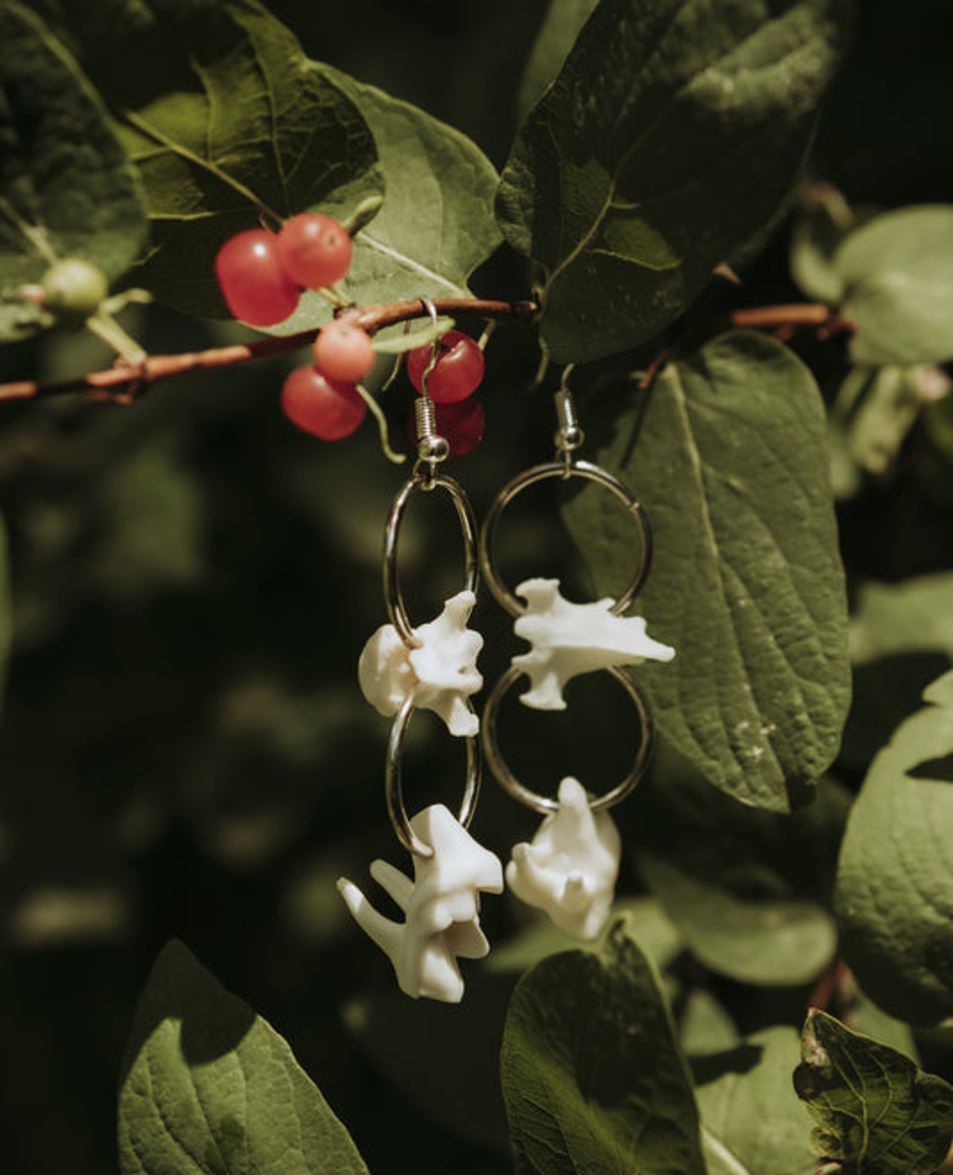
Operator: How wide do my fingers need to spread to hold the broad green leaf at 732,560? No need to be exact. Use a full sentence.
Robot: Edge to edge, the broad green leaf at 732,560 spans 30 mm.
Operator: Let's figure out how wide the bone pendant at 431,907 is. No need to be exact. Use a full sentence.
Robot: The bone pendant at 431,907 is roughly 21 mm across.
Operator: How do the broad green leaf at 732,560 and the metal jump ring at 396,532 compare in size? Which is bigger? Use a full sentence.
Robot: Between the metal jump ring at 396,532 and the broad green leaf at 732,560, the bigger item is the broad green leaf.
Operator: How much distance separates the camera from the metal jump ring at 396,532? No need to be exact. Use a full sentence.
Robot: Measured from the camera, the metal jump ring at 396,532 is 227 mm away.
Operator: I'm curious how long the bone earring at 446,693 is. No need to be exact. Use a full sentence.
Robot: The estimated length of the bone earring at 446,693 is 81 mm.
Operator: how long is the thing, the berry cluster at 340,346
No need to be exact. Use a full sentence.
Robot: At its longest, the berry cluster at 340,346 measures roughly 36 mm.
